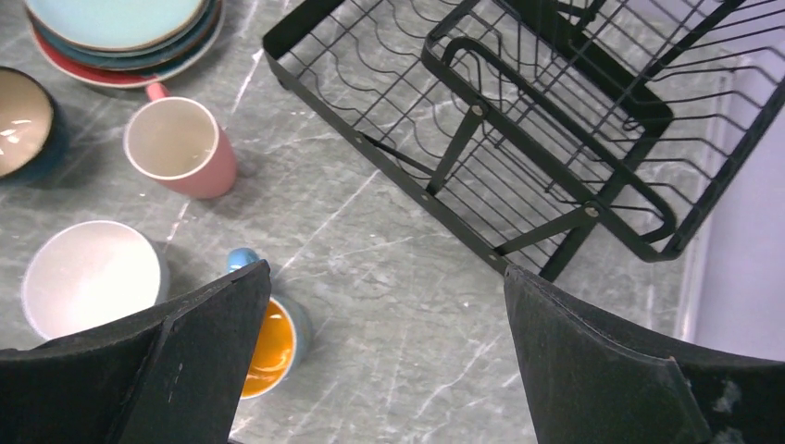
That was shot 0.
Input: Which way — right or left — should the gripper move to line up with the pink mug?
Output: Left.
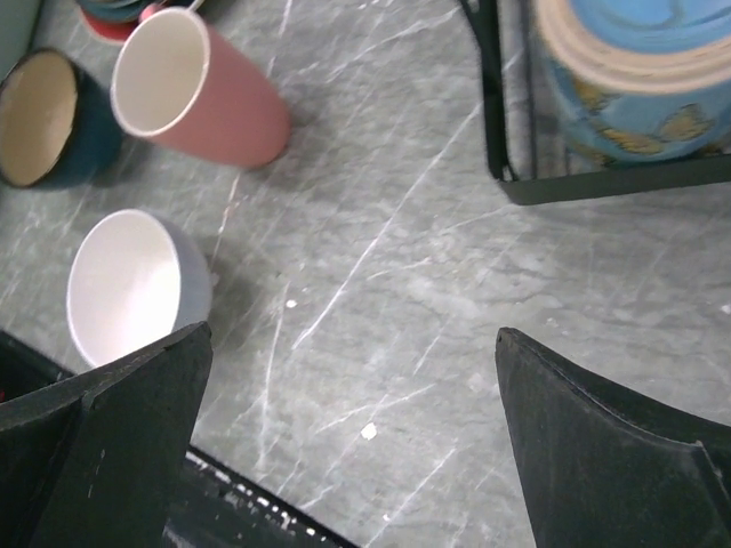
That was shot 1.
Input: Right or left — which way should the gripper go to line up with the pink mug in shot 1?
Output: Left.
